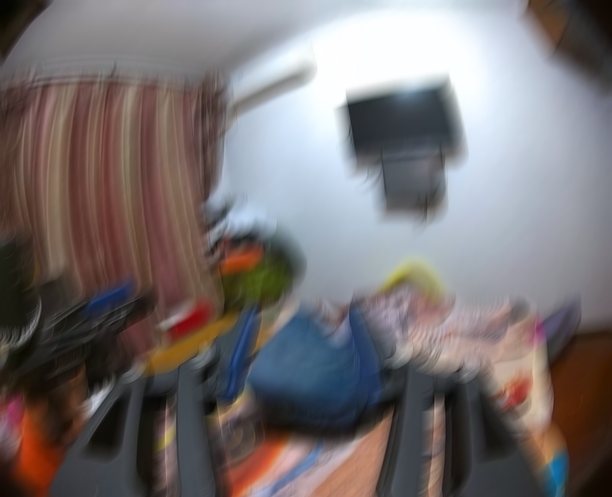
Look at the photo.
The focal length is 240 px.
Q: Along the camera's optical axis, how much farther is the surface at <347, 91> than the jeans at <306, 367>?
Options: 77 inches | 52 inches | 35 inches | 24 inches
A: 35 inches
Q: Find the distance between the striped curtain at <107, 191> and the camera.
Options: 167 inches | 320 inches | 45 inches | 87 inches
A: 45 inches
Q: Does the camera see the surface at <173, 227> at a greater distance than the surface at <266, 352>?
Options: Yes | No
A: Yes
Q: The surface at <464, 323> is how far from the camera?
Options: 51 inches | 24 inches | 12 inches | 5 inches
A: 24 inches
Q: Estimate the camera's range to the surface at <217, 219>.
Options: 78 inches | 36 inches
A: 78 inches
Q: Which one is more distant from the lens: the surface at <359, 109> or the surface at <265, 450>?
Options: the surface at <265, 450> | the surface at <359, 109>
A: the surface at <359, 109>
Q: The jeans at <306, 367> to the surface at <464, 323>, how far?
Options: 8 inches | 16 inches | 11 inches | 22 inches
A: 22 inches
